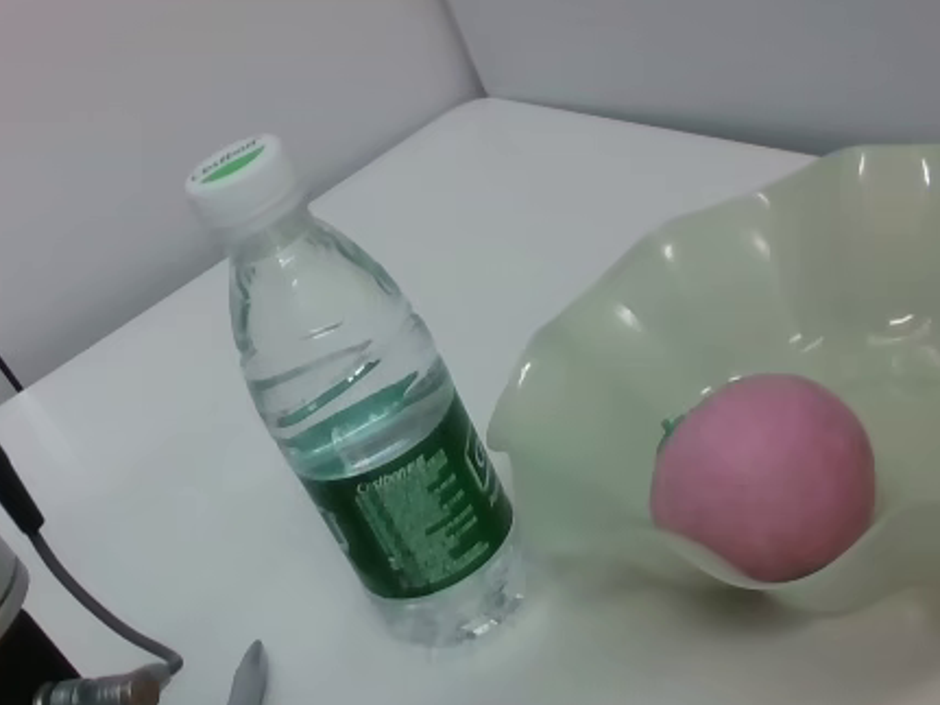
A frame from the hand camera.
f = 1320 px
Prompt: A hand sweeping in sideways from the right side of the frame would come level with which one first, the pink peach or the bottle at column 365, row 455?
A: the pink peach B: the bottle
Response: A: the pink peach

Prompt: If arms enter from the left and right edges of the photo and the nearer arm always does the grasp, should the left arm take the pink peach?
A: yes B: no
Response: B: no

